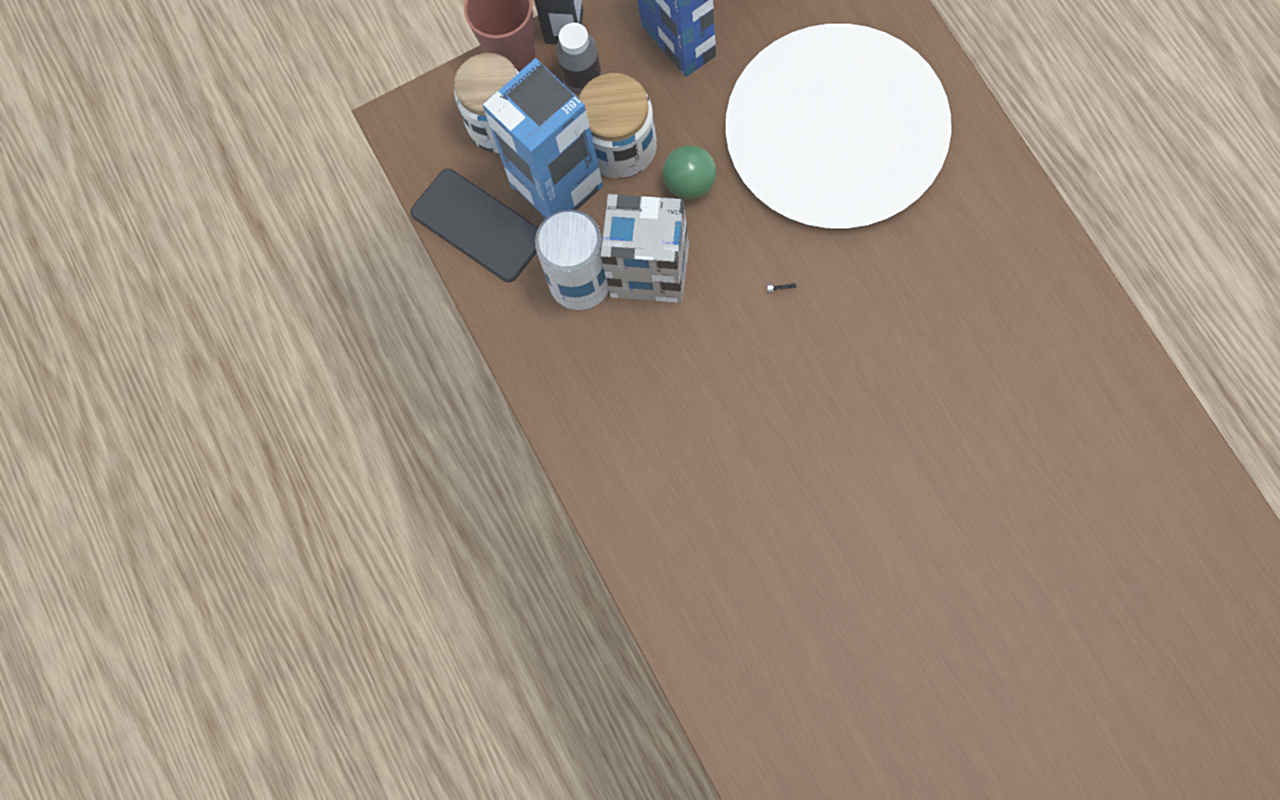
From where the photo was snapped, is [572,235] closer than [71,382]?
Yes

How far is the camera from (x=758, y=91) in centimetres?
184.2

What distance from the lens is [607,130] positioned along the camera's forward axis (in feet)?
5.705

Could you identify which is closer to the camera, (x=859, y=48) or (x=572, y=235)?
(x=572, y=235)

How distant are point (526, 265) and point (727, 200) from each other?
226mm

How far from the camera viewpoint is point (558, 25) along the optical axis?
72.62 inches

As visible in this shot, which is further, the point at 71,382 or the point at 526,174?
the point at 71,382

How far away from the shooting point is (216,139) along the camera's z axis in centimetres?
257.1

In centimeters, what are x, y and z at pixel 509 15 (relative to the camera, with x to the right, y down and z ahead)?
(-14.2, -41.9, 185.7)

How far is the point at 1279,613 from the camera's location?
5.433 feet

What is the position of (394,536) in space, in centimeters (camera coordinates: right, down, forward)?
(-34.2, 19.0, 237.5)

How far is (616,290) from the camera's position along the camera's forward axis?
1.775 metres

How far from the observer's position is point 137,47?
8.615 ft

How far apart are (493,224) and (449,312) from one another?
0.656 metres

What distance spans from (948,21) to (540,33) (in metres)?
0.877

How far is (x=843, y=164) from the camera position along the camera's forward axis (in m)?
1.818

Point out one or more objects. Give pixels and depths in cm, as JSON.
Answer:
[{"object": "can", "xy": [572, 259], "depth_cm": 168.2}, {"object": "box", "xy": [544, 141], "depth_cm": 164.1}]

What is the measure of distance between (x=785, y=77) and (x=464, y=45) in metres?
0.873
